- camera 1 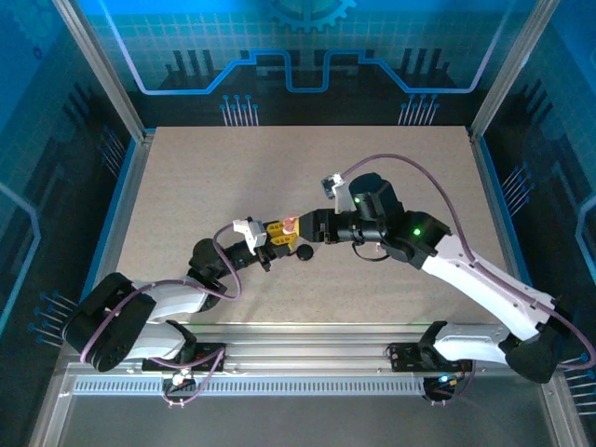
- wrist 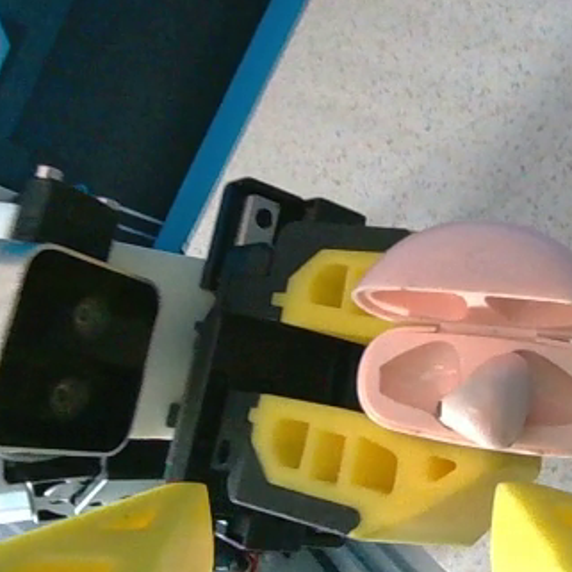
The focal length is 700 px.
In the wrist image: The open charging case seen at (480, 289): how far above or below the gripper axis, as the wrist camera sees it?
1.3 cm up
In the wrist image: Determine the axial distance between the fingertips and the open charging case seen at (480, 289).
3.9 cm
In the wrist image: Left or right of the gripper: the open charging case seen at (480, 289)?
Right
